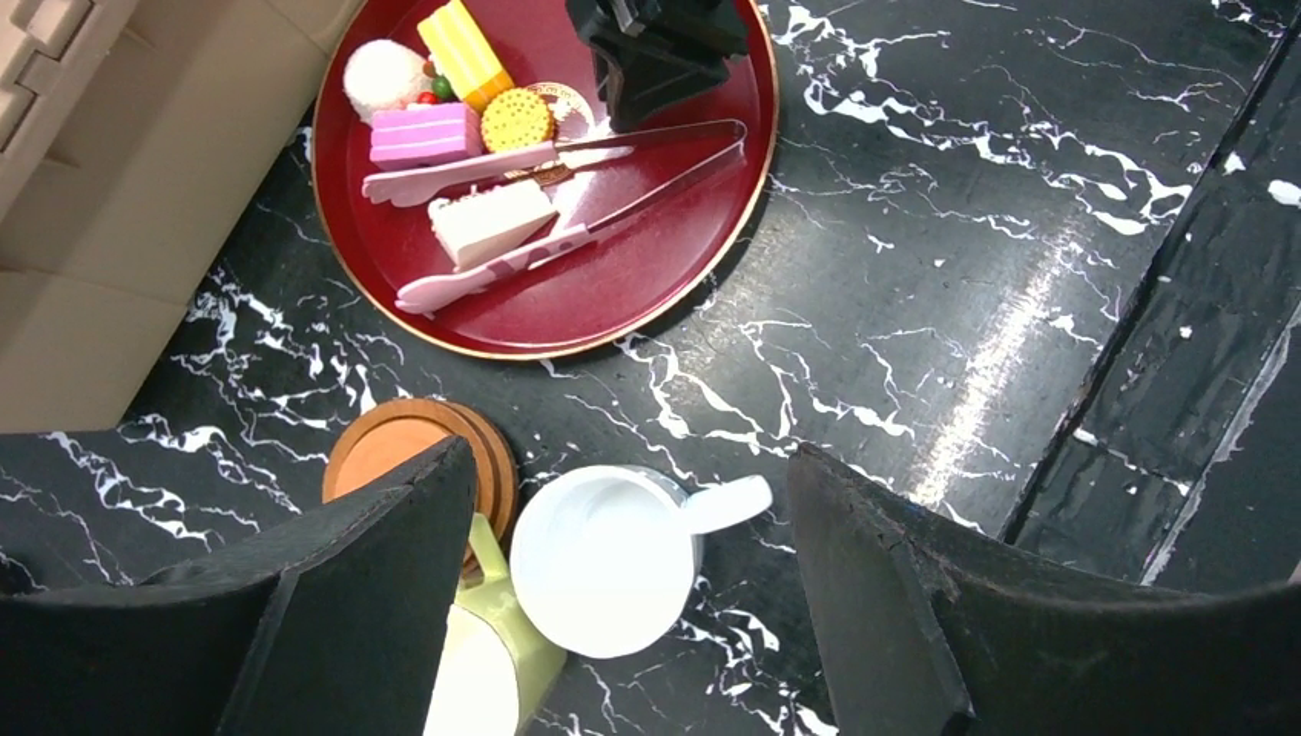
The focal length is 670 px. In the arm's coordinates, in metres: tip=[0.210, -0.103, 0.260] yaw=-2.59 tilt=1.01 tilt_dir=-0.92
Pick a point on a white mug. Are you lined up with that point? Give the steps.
White mug: at (608, 548)
Where the gripper would land if lowered vertically: (703, 457)
Gap right in the image ≈ -0.039 m
Gap up in the image ≈ -0.042 m
Image right, in the arm's axes = (cos(yaw), sin(yaw)) = (cos(-2.59), sin(-2.59)) = (-0.852, -0.524)
Image up, in the arm's axes = (-sin(yaw), cos(yaw)) = (0.524, -0.852)
Move = gap right · image right + gap up · image up = -0.039 · (-0.852, -0.524) + (-0.042) · (0.524, -0.852) = (0.011, 0.056) m
New position = tip + move = (0.210, -0.103) + (0.011, 0.056) = (0.221, -0.047) m
Length of the move = √(0.011² + 0.056²) = 0.057 m
Lined up (within 0.02 m)? 0.057 ≥ 0.02, so no
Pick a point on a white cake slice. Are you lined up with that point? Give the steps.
White cake slice: at (490, 221)
Where the gripper would land if lowered vertically: (703, 457)
Gap right in the image ≈ -0.121 m
Gap up in the image ≈ 0.139 m
Image right, in the arm's axes = (cos(yaw), sin(yaw)) = (cos(-2.59), sin(-2.59)) = (-0.852, -0.524)
Image up, in the arm's axes = (-sin(yaw), cos(yaw)) = (0.524, -0.852)
Move = gap right · image right + gap up · image up = -0.121 · (-0.852, -0.524) + 0.139 · (0.524, -0.852) = (0.176, -0.055) m
New position = tip + move = (0.210, -0.103) + (0.176, -0.055) = (0.386, -0.158) m
Length of the move = √(0.176² + (-0.055)²) = 0.184 m
Lined up (within 0.02 m)? 0.184 ≥ 0.02, so no
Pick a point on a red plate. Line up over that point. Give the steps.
Red plate: at (571, 305)
Where the gripper would land if lowered vertically: (703, 457)
Gap right in the image ≈ -0.080 m
Gap up in the image ≈ 0.094 m
Image right, in the arm's axes = (cos(yaw), sin(yaw)) = (cos(-2.59), sin(-2.59)) = (-0.852, -0.524)
Image up, in the arm's axes = (-sin(yaw), cos(yaw)) = (0.524, -0.852)
Move = gap right · image right + gap up · image up = -0.080 · (-0.852, -0.524) + 0.094 · (0.524, -0.852) = (0.117, -0.038) m
New position = tip + move = (0.210, -0.103) + (0.117, -0.038) = (0.327, -0.141) m
Length of the move = √(0.117² + (-0.038)²) = 0.123 m
Lined up before moving (within 0.02 m)? 0.123 ≥ 0.02, so no
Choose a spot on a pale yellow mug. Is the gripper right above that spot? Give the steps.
Pale yellow mug: at (499, 666)
Where the gripper would land if lowered vertically: (703, 457)
Gap right in the image ≈ -0.080 m
Gap up in the image ≈ -0.090 m
Image right, in the arm's axes = (cos(yaw), sin(yaw)) = (cos(-2.59), sin(-2.59)) = (-0.852, -0.524)
Image up, in the arm's axes = (-sin(yaw), cos(yaw)) = (0.524, -0.852)
Move = gap right · image right + gap up · image up = -0.080 · (-0.852, -0.524) + (-0.090) · (0.524, -0.852) = (0.021, 0.119) m
New position = tip + move = (0.210, -0.103) + (0.021, 0.119) = (0.231, 0.016) m
Length of the move = √(0.021² + 0.119²) = 0.121 m
Lined up (within 0.02 m)? 0.121 ≥ 0.02, so no
